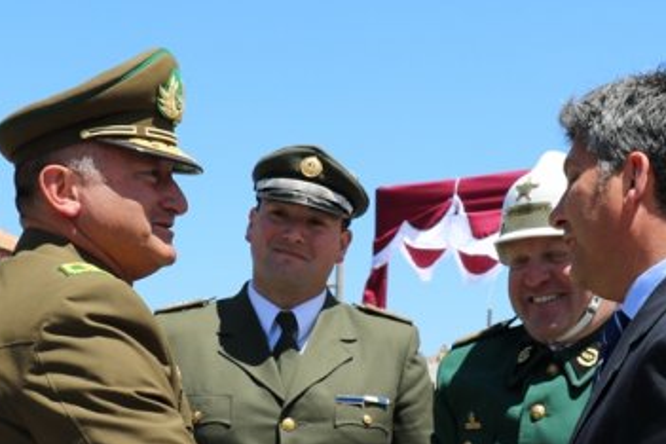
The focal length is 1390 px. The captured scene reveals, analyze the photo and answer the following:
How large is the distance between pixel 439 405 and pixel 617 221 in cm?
176

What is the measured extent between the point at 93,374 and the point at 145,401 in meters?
0.11

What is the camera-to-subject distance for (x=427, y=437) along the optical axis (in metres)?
4.35

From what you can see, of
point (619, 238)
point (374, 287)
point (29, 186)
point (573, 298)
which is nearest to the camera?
point (619, 238)

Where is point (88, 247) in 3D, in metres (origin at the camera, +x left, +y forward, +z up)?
(0.51, 2.90, -0.05)

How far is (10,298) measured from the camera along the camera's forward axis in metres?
2.70

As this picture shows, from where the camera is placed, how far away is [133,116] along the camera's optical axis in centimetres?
294

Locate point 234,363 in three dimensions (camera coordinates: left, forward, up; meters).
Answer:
(0.30, 4.26, -0.43)

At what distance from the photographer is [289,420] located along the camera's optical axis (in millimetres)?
4131

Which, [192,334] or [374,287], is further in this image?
[374,287]

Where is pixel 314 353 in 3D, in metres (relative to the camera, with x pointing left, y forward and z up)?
(0.06, 4.28, -0.41)

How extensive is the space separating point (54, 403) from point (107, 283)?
0.85 feet

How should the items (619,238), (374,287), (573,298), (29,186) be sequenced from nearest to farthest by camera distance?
(619,238) < (29,186) < (573,298) < (374,287)

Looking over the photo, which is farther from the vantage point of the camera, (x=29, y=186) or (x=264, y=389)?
(x=264, y=389)

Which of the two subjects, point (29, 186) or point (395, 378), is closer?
point (29, 186)

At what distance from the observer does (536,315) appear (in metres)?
3.89

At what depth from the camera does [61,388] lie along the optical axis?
8.37 feet

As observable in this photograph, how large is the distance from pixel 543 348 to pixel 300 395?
755 millimetres

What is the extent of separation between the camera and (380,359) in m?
4.36

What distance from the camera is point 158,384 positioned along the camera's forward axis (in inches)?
105

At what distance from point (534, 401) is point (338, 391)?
0.71 metres

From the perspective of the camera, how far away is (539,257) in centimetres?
394

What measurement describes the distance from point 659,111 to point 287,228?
2166 millimetres
